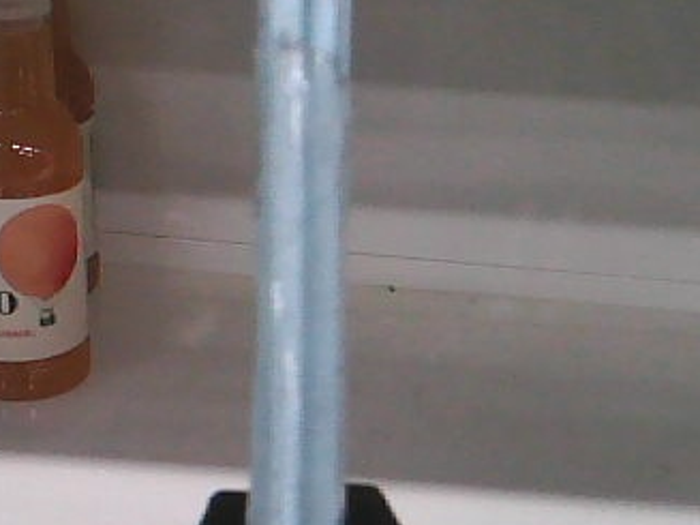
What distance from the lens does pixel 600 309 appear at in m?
0.622

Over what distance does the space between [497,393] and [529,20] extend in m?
0.201

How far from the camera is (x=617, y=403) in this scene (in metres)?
0.543

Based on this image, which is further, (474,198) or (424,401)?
(474,198)

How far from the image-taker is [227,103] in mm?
596

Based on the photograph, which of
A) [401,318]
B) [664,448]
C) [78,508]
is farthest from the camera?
[401,318]

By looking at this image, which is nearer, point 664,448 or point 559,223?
point 664,448

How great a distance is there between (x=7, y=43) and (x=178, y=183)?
18.3 cm

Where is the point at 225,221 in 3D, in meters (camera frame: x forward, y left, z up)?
(0.626, 0.074, 0.025)

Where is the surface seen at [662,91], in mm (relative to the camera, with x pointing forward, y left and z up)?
(599, -173, 95)

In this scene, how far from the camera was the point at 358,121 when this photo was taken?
0.608 meters

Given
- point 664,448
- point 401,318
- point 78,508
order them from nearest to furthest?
point 78,508 → point 664,448 → point 401,318

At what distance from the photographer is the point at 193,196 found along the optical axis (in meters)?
0.620

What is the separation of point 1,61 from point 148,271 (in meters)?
0.202

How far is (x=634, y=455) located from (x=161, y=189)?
30.2cm

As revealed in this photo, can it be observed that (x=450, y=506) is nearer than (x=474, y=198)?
Yes

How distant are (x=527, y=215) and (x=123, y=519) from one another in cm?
31.2

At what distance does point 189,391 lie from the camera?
1.707ft

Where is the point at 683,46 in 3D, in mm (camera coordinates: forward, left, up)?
(587, -180, 117)

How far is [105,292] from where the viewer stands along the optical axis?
59.9 cm

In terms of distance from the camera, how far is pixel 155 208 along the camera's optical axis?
2.049 ft

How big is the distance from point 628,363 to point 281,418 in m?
0.504

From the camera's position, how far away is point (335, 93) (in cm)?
10.3
